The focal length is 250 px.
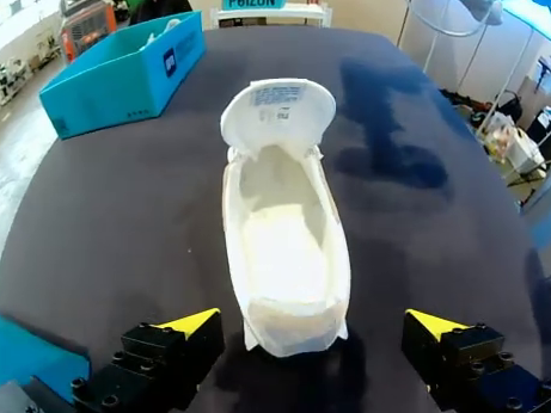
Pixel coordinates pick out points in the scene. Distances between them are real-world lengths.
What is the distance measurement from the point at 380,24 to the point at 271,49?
5.438ft

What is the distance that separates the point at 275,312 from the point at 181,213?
21.4 cm

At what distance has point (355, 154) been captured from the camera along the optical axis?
0.351m

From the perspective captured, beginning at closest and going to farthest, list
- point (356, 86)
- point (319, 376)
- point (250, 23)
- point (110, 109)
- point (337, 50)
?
point (319, 376) → point (110, 109) → point (356, 86) → point (337, 50) → point (250, 23)

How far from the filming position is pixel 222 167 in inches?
13.35

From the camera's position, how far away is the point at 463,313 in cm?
20.7

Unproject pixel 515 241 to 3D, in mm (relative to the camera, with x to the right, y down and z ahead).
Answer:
(363, 50, 252)

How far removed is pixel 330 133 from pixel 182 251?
276mm

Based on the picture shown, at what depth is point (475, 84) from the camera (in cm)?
174.1

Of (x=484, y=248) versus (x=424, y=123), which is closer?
(x=484, y=248)

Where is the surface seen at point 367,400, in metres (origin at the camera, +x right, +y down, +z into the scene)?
(0.077, 0.179, 0.170)

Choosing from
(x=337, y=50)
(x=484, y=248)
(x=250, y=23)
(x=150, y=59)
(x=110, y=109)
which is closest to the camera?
(x=484, y=248)

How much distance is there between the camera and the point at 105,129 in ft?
1.380

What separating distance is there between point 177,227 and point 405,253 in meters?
0.268

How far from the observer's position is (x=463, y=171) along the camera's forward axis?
0.335 meters

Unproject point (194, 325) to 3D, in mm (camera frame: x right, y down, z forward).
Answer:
(-32, 43, 83)

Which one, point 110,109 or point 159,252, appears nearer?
point 159,252

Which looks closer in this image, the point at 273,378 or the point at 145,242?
the point at 273,378

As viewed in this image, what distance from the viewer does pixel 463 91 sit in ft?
6.124

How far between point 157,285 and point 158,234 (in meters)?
0.064

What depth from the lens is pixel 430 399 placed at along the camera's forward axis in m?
0.159

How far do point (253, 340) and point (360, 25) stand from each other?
226.4 cm

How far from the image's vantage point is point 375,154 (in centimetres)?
35.2
